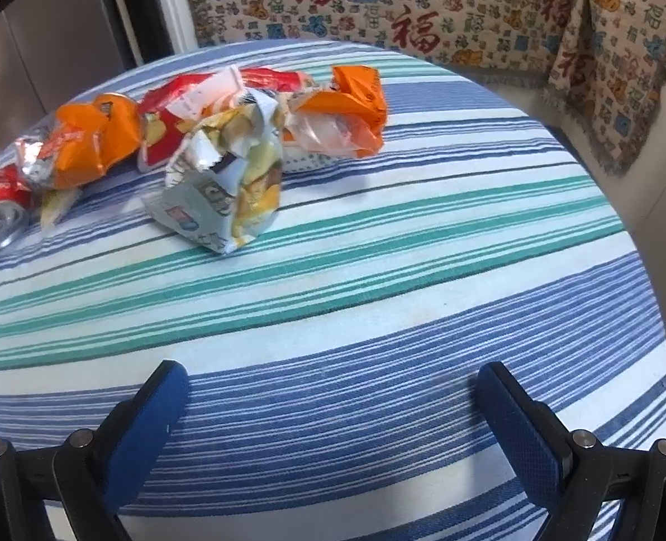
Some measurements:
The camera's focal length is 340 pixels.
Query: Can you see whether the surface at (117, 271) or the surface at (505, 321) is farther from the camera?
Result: That's the surface at (117, 271).
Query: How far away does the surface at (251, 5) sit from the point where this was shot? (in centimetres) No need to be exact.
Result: About 64 cm from the camera.
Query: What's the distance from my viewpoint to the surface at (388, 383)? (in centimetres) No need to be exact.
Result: 12 cm from the camera.
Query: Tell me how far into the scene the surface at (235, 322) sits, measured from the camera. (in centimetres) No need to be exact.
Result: Its depth is about 14 cm.
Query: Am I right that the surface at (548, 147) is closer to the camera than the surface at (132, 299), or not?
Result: No.
